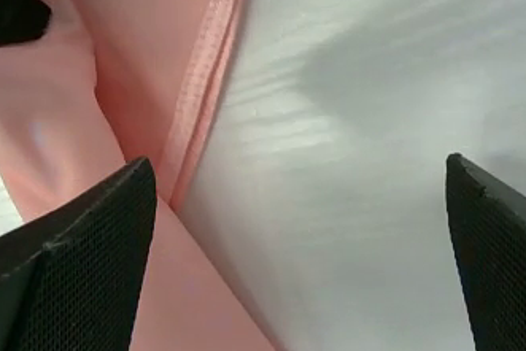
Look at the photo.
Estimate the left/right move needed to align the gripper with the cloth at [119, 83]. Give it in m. Left: 0.060 metres
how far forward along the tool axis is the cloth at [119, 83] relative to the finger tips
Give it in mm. 55 millimetres
